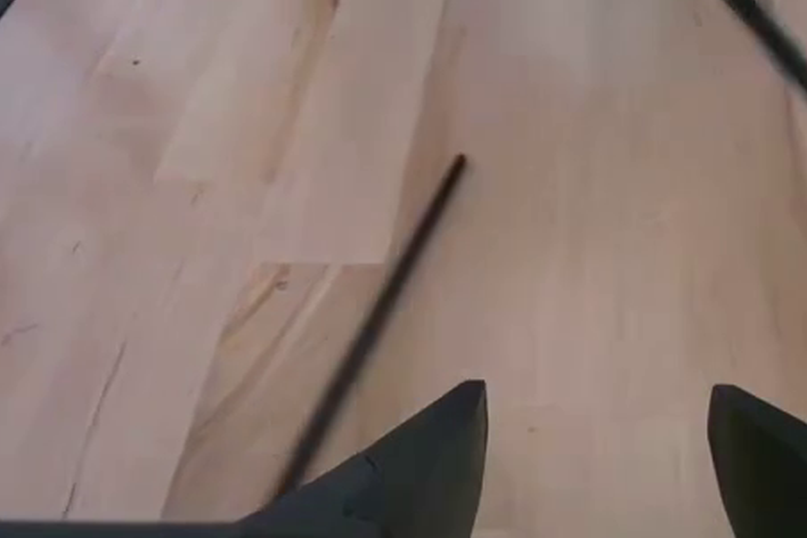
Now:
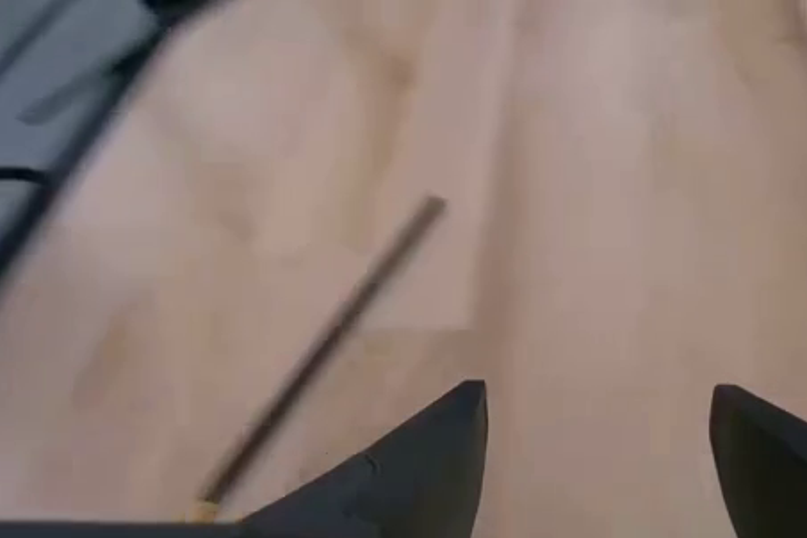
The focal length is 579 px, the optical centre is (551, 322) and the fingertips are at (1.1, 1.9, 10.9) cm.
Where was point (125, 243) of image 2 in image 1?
[2, 162]
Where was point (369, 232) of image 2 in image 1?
[284, 165]
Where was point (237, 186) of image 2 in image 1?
[138, 107]
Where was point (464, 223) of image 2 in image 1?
[390, 156]
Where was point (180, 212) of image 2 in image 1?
[70, 132]
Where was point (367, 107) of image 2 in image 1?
[290, 33]
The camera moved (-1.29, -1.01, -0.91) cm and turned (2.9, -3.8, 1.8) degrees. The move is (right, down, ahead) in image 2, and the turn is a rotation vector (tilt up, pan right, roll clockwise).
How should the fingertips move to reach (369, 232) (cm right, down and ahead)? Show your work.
Same point in image 1: (284, 165)
Lens distortion: small
Corrected for the turn = (284, 165) rotated by (-2.9, 3.8, -1.8) degrees = (328, 207)
Shift in x = 328 - 369 = -41 px
Pixels from centre = 328 - 551 = -223 px
Depth = (focal length × move right - pixels from centre × move ahead) / shift = (579 × (-1.29) - (-223) × (-0.91)) / (-41) = (-746.91 - 202.93) / (-41) = -949.84 / (-41) = 23.2 cm
Right of the camera = (x - centre x) × depth / focal length = (369 - 551) × 23.2 / 579 = -7.3 cm
Down from the camera = (y - centre y) × depth / focal length = (232 - 322) × 23.2 / 579 = -3.6 cm
From the fingertips = (right, down, depth) - fingertips = (-7.3, -3.6, 23.2) - (1.1, 1.9, 10.9) = (-8.4, -5.5, 12.3) cm
Is that point where the fingertips would close? no
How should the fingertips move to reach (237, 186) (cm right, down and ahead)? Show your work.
Same point in image 1: (138, 107)
Lens distortion: small
Corrected for the turn = (138, 107) rotated by (-2.9, 3.8, -1.8) degrees = (194, 160)
Shift in x = 194 - 237 = -43 px
Pixels from centre = 194 - 551 = -357 px
Depth = (focal length × move right - pixels from centre × move ahead) / shift = (579 × (-1.29) - (-357) × (-0.91)) / (-43) = (-746.91 - 324.87) / (-43) = -1071.78 / (-43) = 24.9 cm
Right of the camera = (x - centre x) × depth / focal length = (237 - 551) × 24.9 / 579 = -13.5 cm
Down from the camera = (y - centre y) × depth / focal length = (186 - 322) × 24.9 / 579 = -5.8 cm
From the fingertips = (right, down, depth) - fingertips = (-13.5, -5.8, 24.9) - (1.1, 1.9, 10.9) = (-14.6, -7.7, 14.0) cm
Is that point where the fingertips would close? no
